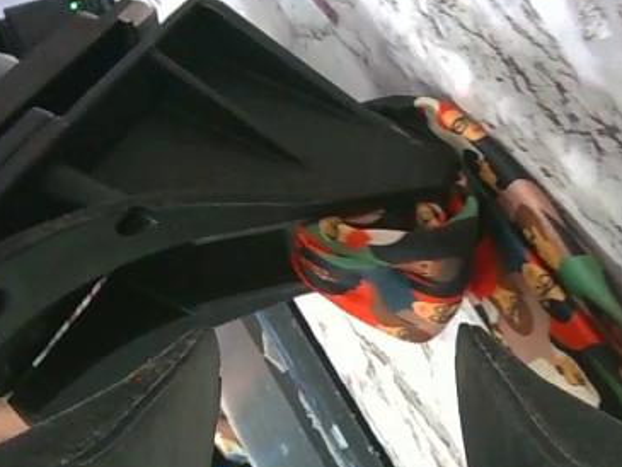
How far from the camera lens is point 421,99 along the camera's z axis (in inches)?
6.91

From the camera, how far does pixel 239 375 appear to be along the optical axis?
26.10 inches

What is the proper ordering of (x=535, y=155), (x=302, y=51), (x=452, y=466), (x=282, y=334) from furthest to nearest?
(x=282, y=334) → (x=452, y=466) → (x=302, y=51) → (x=535, y=155)

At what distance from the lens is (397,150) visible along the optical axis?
0.168m

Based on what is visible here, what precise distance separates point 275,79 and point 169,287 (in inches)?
2.56

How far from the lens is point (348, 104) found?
173mm

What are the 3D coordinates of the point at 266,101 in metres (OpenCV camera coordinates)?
(-0.011, -0.034, 0.177)

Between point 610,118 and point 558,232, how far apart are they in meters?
0.031

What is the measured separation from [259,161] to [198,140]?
0.016 meters

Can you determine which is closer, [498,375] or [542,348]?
[498,375]

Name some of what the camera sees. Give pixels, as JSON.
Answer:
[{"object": "tie", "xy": [385, 273]}]

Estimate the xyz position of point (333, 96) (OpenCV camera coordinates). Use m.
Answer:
(0.006, -0.035, 0.174)

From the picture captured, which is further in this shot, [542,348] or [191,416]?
[542,348]

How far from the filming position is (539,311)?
159mm

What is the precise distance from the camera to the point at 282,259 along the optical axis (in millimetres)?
196

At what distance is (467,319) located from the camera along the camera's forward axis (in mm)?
209

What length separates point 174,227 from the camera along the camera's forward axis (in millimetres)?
154

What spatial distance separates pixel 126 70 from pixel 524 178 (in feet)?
0.311
